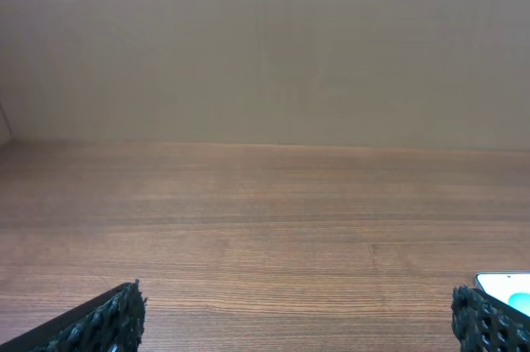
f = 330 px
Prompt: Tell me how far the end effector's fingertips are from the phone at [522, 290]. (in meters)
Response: 0.313

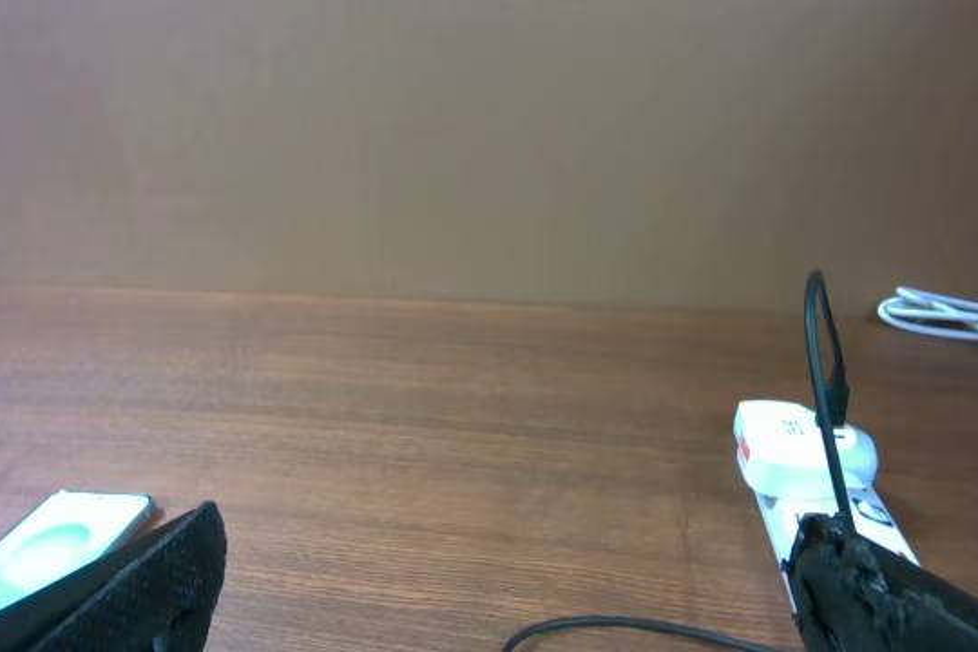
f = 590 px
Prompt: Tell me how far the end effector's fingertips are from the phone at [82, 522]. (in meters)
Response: 0.353

